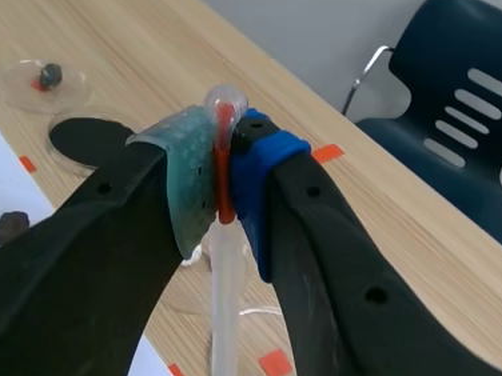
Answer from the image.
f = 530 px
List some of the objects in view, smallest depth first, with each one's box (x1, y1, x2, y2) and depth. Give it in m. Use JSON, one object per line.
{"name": "clear petri dish", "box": [160, 233, 256, 316], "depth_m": 0.392}
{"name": "black round disc", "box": [48, 117, 134, 168], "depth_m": 0.475}
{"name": "clear petri dish", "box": [47, 105, 135, 176], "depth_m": 0.475}
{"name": "red tape piece", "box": [311, 144, 344, 164], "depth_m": 0.600}

